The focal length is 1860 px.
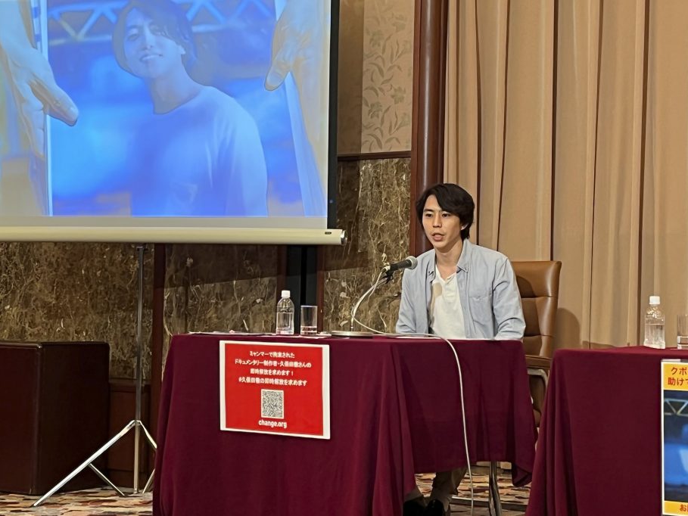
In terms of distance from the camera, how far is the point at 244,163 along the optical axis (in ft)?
27.9

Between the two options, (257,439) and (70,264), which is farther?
(70,264)

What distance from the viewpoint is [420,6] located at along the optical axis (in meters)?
8.71

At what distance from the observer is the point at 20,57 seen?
9277 millimetres

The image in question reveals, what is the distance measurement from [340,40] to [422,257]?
101 inches

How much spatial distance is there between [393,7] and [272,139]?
0.99m

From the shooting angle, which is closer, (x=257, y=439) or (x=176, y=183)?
(x=257, y=439)

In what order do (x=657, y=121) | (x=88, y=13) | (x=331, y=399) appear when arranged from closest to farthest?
(x=331, y=399), (x=657, y=121), (x=88, y=13)

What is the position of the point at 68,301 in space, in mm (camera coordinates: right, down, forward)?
(-1458, 230, 9816)

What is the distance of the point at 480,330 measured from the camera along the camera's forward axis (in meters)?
6.59

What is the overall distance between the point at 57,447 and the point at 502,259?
250 centimetres

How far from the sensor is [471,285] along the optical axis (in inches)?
261

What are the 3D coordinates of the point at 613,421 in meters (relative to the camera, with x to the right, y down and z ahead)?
(0.66, 0.40, 4.54)

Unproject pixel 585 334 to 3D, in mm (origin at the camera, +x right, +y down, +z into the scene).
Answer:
(1030, 325, 7924)

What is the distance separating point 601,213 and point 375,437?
3.23 m

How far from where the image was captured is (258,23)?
28.0 ft

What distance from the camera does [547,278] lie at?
7359mm

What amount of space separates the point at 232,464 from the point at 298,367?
16.0 inches

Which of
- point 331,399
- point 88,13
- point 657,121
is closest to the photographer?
point 331,399

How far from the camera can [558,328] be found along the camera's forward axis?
8.12 m

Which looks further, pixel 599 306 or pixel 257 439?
pixel 599 306

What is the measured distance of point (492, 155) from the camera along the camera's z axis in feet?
28.2

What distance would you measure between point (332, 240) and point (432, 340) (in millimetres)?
2893
